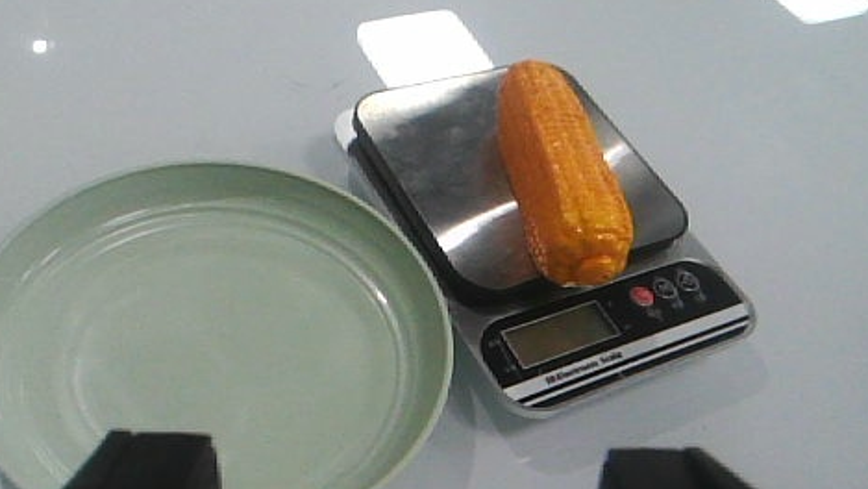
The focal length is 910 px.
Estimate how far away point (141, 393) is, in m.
0.378
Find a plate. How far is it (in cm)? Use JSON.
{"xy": [243, 306], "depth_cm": 41.5}
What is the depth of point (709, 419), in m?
0.432
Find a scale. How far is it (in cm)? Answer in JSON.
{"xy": [556, 347], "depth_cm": 41.0}
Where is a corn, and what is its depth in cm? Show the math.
Pixel: (576, 217)
Edge pixels: (512, 187), (605, 159)
Apparent size = sqrt((605 - 512)^2 + (187 - 159)^2) = 97 px
Physical size ≈ 4.4 cm
Distance from the camera = focal length * physical size / apparent size = 910 * 4.4 / 97 = 41.3 cm
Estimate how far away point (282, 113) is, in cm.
51.7
